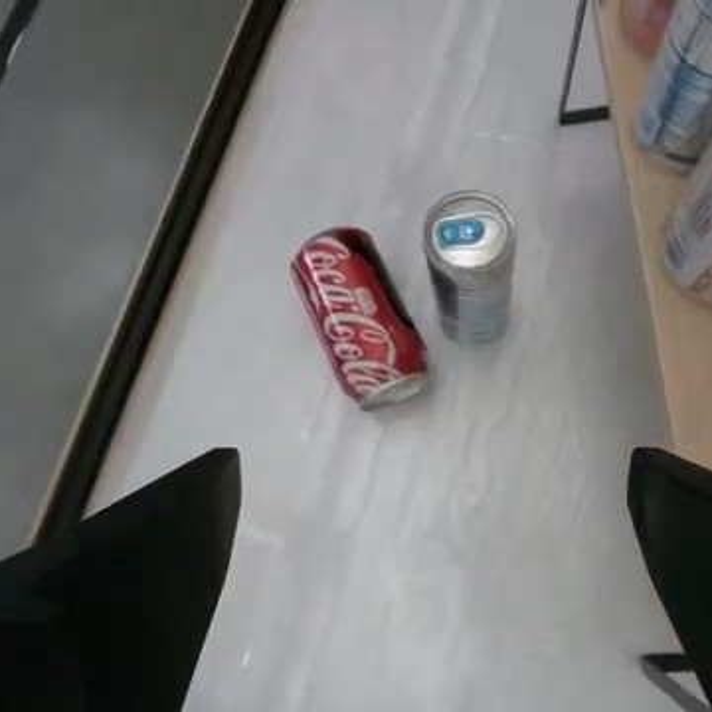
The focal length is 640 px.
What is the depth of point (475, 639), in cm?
43.1
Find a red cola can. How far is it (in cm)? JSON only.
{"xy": [364, 319], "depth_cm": 42.6}
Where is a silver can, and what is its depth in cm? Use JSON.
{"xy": [467, 267], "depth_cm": 35.3}
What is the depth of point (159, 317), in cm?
52.6
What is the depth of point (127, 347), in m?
0.51
